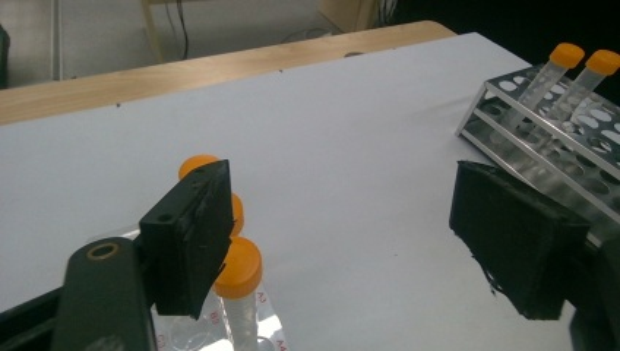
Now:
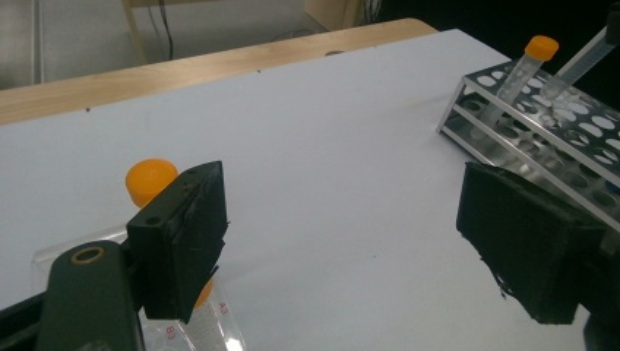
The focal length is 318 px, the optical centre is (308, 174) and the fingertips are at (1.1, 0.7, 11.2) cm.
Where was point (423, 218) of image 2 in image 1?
[442, 219]
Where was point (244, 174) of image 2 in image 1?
[269, 172]
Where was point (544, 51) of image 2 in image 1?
[569, 59]
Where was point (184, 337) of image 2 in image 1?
[225, 323]
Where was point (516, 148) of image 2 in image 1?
[536, 153]
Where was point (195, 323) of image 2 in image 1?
[233, 312]
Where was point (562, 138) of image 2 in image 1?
[583, 144]
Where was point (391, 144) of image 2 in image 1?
[411, 146]
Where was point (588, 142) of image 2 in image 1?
[610, 149]
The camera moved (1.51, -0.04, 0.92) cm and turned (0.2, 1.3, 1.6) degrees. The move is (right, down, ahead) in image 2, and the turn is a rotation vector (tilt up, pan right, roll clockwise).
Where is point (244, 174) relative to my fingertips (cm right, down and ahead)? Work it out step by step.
In image 1: (269, 172)
Lens distortion: small
With the camera's turn undone = (269, 172) rotated by (-0.2, -1.3, -1.6) degrees = (262, 174)
Shift in x = 262 − 244 = 18 px
Pixels from centre = 262 − 308 = -46 px
Depth = (focal length × move right − pixels from centre × move ahead) ÷ shift = (318 × 1.51 − (-46) × 0.92) ÷ 18 = (480.18 − (-42.32)) ÷ 18 = 522.5 ÷ 18 = 29.0 cm
Right of the camera = (x − centre x) × depth ÷ focal length = (244 − 308) × 29.0 ÷ 318 = -5.8 cm
Down from the camera = (y − centre y) × depth ÷ focal length = (174 − 174) × 29.0 ÷ 318 = 0.0 cm
From the fingertips = (right, down, depth) − fingertips = (-5.8, 0.0, 29.0) − (1.1, 0.7, 11.2) = (-6.9, -0.7, 17.8) cm
If I closed now, would that point be between the fingertips? no
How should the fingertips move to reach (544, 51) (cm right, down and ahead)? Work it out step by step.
In image 1: (569, 59)
Lens distortion: small
With the camera's turn undone = (569, 59) rotated by (-0.2, -1.3, -1.6) degrees = (554, 55)
Shift in x = 554 − 544 = 10 px
Pixels from centre = 554 − 308 = 246 px
Depth = (focal length × move right − pixels from centre × move ahead) ÷ shift = (318 × 1.51 − 246 × 0.92) ÷ 10 = (480.18 − 226.32) ÷ 10 = 253.86 ÷ 10 = 25.4 cm
Right of the camera ≈ 19.1 cm
Down from the camera ≈ -10.0 cm
From the fingertips = (right, down, depth) − fingertips = (19.1, -10.0, 25.4) − (1.1, 0.7, 11.2) = (18.0, -10.7, 14.2) cm
If I closed now, would that point be between the fingertips? no
